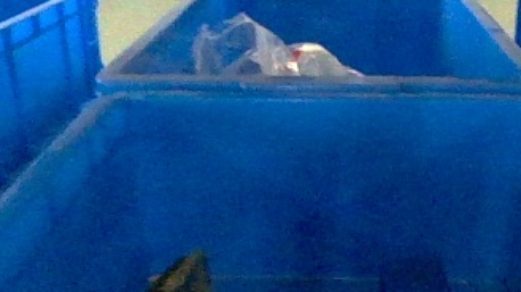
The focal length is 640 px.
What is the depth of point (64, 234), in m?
0.37
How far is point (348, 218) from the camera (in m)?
0.49
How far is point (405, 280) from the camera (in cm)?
44.4
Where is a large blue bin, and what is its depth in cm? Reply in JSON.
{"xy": [440, 46], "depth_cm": 86.4}
